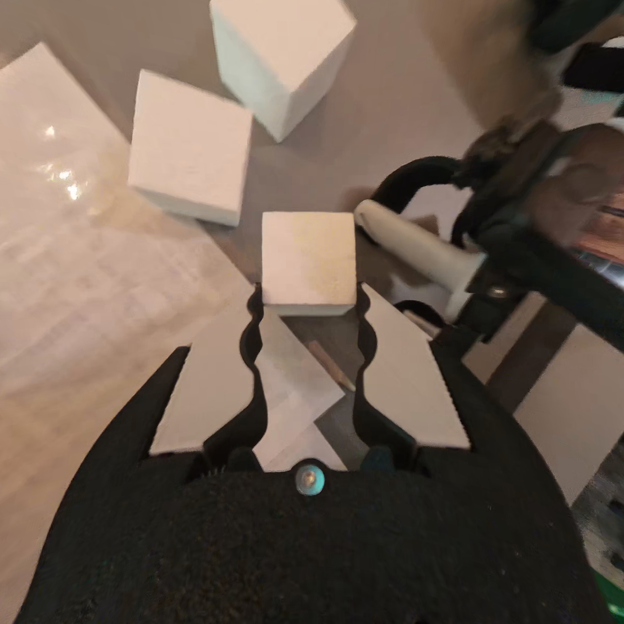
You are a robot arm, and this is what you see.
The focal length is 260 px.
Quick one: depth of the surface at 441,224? 0.209 metres
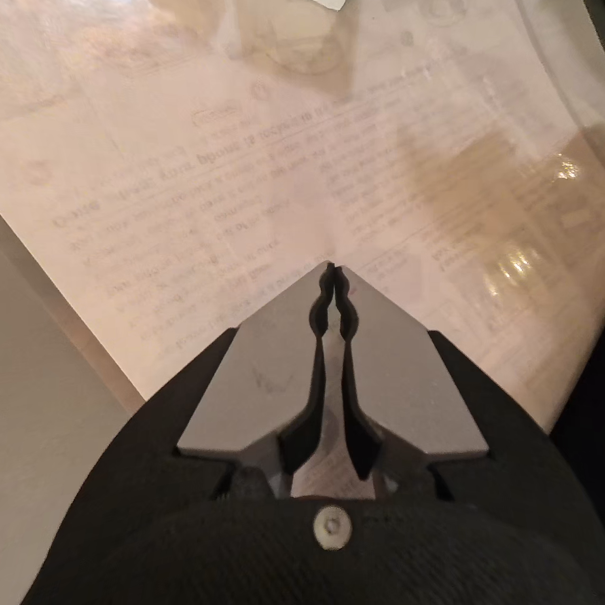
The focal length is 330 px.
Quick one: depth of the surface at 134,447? 0.069 metres
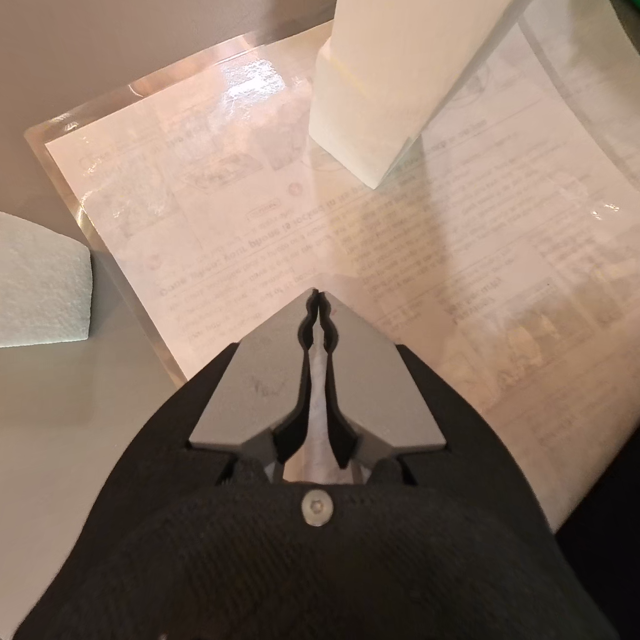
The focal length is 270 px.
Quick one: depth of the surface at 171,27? 0.148 metres
